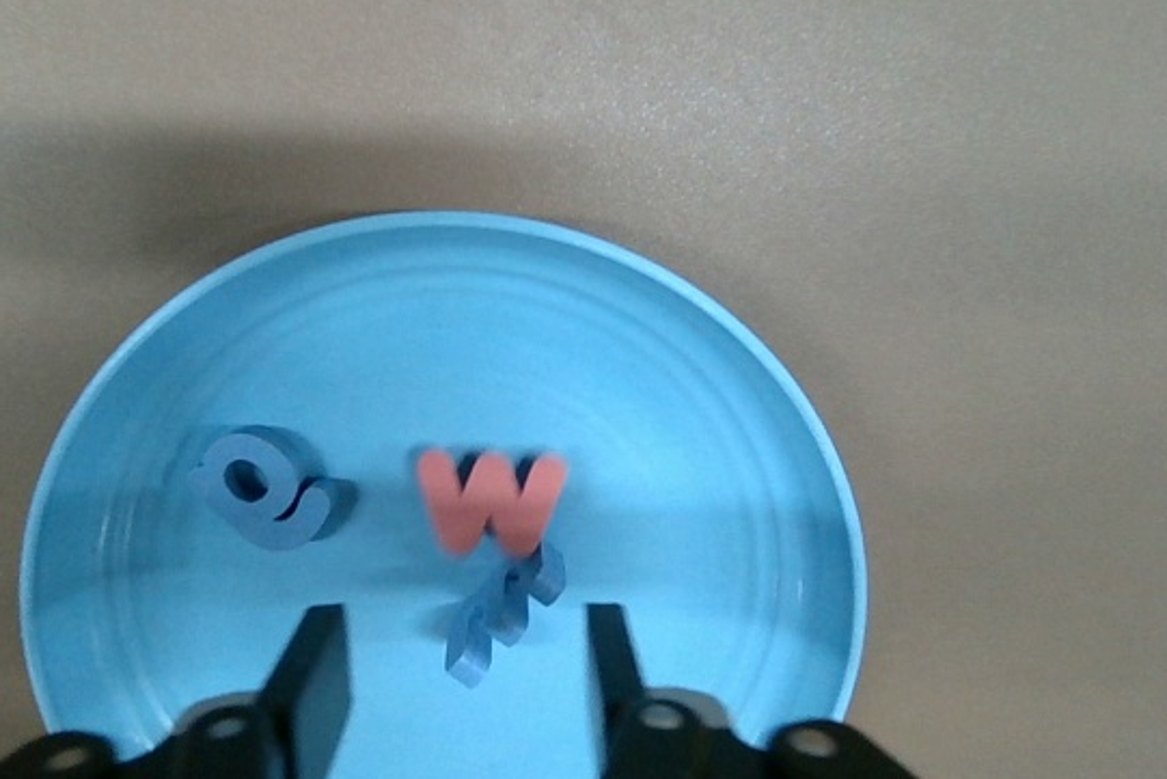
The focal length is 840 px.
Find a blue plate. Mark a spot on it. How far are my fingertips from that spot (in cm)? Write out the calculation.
Where the fingertips would meet: at (465, 642), depth: about 16.4 cm
Blue plate: at (382, 335), depth: about 20.0 cm
Forward = object depth - fingertip depth = 20.0 - 16.4 = 3.6 cm
Right of the fingertips: about -2.2 cm
Down from the fingertips: about -6.0 cm
Distance = sqrt(forward^2 + right^2 + down^2) = sqrt(3.6^2 + (-2.2)^2 + (-6.0)^2) = 7.3 cm
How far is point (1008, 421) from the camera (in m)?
0.21
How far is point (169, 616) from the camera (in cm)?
21.1
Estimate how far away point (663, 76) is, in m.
0.19
